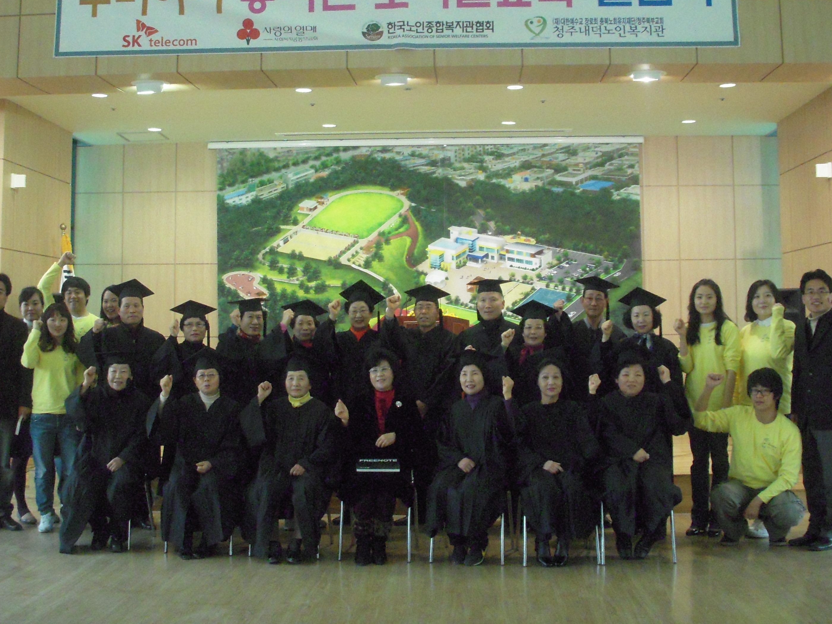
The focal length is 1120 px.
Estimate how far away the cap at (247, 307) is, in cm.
782.1
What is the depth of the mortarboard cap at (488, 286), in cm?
758.1
